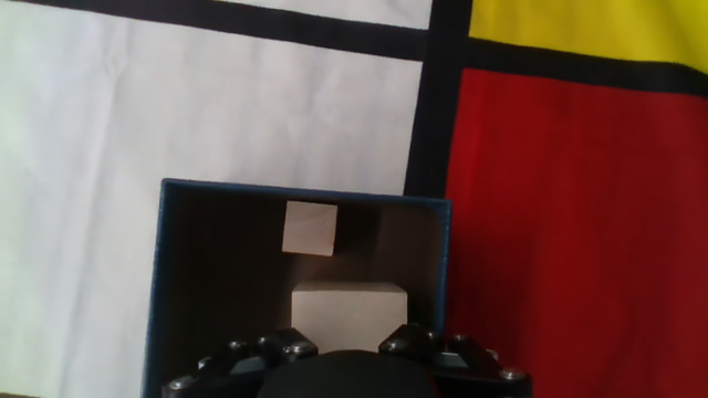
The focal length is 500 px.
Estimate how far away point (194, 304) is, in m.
0.30
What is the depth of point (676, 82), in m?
0.33
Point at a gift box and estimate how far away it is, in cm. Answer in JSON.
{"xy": [166, 289], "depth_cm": 25.6}
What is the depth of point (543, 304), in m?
0.32
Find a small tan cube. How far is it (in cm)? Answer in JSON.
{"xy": [310, 230], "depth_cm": 28.9}
